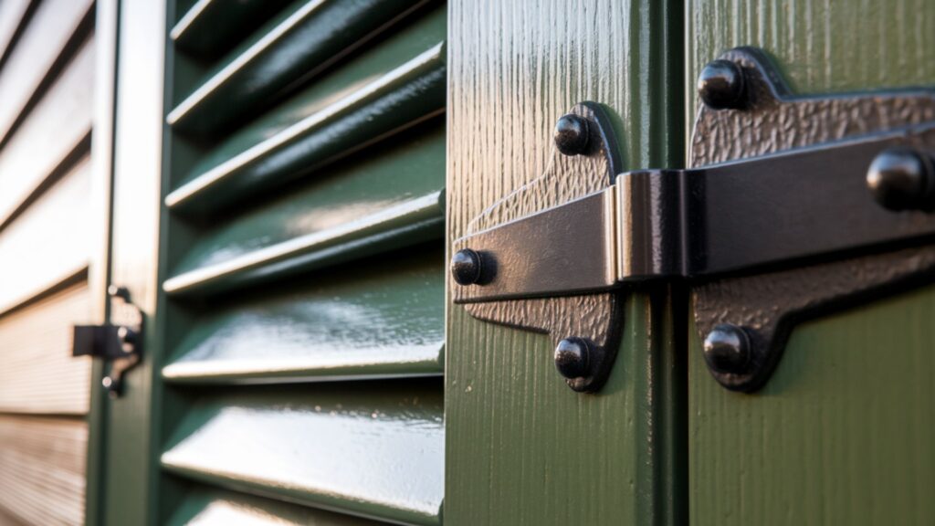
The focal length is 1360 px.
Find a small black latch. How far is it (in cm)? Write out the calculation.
Position in the image: (113, 341)
Opposite edges: (110, 396), (123, 288)
Apparent span = √((123 − 110)² + (396 − 288)²) = 109 px
True span ≈ 7.5 cm
Depth = focal length × true span / apparent span = 1360 × 7.5 / 109 = 93.6 cm
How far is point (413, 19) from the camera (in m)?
0.663
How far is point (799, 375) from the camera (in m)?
0.437
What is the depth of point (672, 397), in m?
0.469
